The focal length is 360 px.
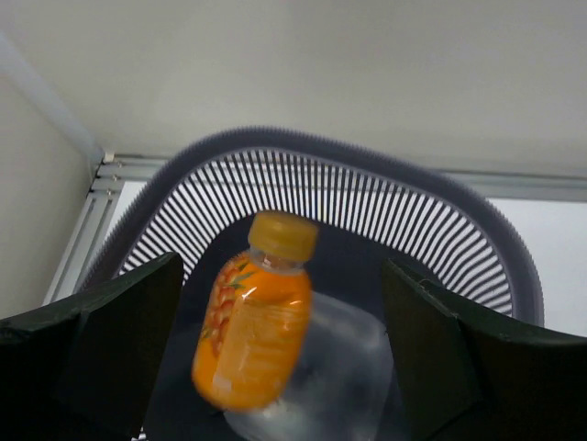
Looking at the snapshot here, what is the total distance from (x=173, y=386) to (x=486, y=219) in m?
0.27

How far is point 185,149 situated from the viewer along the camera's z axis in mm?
254

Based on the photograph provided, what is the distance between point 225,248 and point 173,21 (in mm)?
266

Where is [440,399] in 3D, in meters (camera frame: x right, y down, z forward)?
(0.035, 0.042, 0.085)

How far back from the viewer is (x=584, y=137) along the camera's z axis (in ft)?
1.54

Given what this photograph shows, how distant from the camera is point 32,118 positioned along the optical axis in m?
0.53

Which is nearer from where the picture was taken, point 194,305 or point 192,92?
point 194,305

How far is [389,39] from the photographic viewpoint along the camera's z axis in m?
0.39

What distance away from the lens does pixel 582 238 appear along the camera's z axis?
1.674 feet

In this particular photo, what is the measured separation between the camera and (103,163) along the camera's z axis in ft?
2.13

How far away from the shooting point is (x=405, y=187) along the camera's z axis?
24.3 cm

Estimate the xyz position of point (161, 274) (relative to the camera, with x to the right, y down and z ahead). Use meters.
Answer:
(-0.047, 0.018, 0.129)

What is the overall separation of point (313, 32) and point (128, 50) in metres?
0.23

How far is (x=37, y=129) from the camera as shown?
1.761 ft

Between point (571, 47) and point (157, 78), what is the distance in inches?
18.93

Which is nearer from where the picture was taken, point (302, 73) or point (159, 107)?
point (302, 73)

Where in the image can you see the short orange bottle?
(257, 321)

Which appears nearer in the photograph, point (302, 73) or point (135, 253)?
point (135, 253)
